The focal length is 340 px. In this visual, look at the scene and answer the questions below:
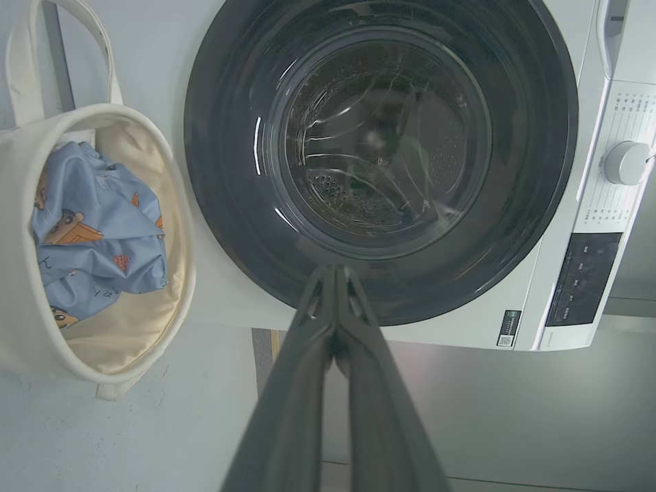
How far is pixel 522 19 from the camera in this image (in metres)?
0.341

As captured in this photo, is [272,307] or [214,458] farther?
[214,458]

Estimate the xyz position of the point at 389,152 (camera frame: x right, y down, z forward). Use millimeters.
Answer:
(87, -132, 468)

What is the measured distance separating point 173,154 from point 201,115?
9.2 cm

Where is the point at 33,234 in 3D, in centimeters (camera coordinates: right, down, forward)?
(-24.2, -0.9, 27.8)

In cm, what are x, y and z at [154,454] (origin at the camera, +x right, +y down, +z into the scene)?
(-41.9, 50.6, 82.5)

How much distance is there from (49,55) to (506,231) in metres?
0.680

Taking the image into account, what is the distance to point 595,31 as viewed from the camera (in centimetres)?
34.9

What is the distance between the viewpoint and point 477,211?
433mm

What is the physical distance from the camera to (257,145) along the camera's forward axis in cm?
46.8

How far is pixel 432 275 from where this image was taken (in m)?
0.459

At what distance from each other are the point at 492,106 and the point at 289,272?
1.153 feet

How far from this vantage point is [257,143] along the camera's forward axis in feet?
1.532

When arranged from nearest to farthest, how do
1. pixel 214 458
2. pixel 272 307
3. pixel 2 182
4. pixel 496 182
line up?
pixel 2 182, pixel 496 182, pixel 272 307, pixel 214 458

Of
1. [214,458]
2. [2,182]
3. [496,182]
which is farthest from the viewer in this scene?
[214,458]

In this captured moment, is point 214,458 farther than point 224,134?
Yes

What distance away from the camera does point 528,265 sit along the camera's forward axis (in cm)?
46.7

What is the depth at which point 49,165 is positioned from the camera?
27.9 centimetres

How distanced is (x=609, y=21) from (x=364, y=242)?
0.396 meters

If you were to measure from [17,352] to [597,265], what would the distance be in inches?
28.27

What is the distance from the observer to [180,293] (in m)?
0.503

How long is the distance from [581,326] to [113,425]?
2.897ft

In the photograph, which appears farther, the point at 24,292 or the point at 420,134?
the point at 420,134
